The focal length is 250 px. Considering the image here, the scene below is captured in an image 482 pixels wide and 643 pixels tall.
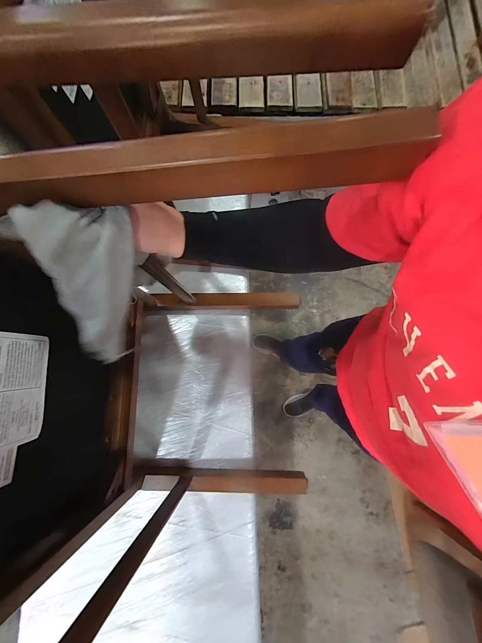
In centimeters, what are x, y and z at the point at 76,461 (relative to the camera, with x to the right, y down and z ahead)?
(-40.2, 34.0, 60.3)

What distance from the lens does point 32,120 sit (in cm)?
29.3

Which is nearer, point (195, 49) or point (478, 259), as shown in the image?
point (478, 259)

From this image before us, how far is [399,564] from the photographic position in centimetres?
115.9

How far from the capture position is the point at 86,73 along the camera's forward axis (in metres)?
0.237

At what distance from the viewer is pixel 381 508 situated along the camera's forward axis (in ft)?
3.996

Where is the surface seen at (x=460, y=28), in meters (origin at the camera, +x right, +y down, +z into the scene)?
(0.841, -1.123, 1.003)

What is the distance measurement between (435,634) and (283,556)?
58.0 cm

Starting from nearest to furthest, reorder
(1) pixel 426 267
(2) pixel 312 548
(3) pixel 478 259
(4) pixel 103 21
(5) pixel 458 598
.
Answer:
(3) pixel 478 259 < (1) pixel 426 267 < (4) pixel 103 21 < (5) pixel 458 598 < (2) pixel 312 548

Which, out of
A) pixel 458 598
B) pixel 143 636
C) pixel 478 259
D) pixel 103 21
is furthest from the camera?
pixel 458 598

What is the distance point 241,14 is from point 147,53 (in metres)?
0.085

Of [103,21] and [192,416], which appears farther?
[192,416]

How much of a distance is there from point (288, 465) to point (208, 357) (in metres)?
0.917

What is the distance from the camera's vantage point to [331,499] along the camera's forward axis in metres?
1.221

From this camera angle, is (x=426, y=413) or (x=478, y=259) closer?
(x=478, y=259)

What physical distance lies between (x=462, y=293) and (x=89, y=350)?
387 mm

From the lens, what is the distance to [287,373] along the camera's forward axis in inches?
52.47

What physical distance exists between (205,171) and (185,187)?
2.5 cm

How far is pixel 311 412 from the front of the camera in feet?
4.177

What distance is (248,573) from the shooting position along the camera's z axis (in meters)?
0.567

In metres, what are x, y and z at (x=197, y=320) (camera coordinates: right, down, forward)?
(-0.115, -0.001, 0.651)

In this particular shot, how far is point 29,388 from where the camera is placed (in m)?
0.323

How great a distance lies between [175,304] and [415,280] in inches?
20.19
